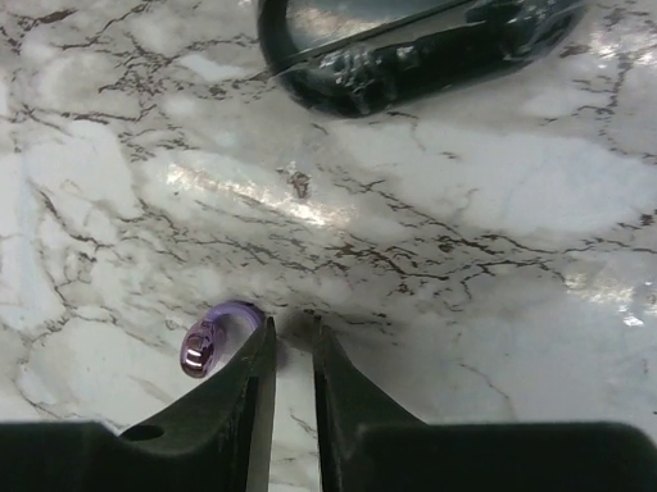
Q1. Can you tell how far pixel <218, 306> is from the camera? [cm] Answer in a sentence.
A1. I'd say 15.8 centimeters.

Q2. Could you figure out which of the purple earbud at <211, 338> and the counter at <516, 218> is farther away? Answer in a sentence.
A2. I think the purple earbud.

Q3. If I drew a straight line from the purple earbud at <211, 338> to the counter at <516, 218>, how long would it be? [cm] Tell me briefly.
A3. 9.4 centimeters

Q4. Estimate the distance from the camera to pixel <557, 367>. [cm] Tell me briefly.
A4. Looks like 13.2 centimeters.

